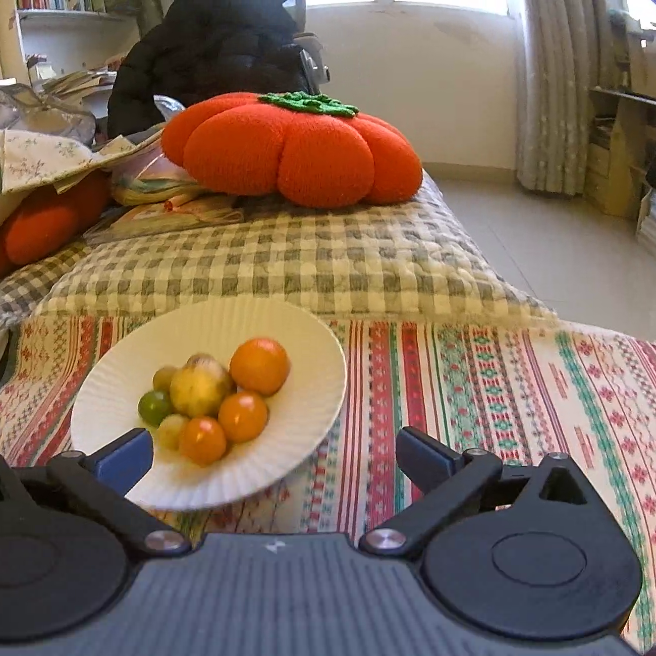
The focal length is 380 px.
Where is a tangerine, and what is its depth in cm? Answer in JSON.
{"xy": [202, 440], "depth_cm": 22.9}
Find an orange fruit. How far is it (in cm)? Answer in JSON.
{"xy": [258, 365], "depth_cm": 26.8}
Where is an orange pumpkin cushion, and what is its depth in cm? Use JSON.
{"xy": [312, 149], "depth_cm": 38.3}
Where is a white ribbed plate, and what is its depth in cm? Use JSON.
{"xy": [303, 411], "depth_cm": 25.4}
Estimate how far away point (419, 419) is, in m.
0.267
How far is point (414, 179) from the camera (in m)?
0.432
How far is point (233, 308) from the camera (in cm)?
34.9
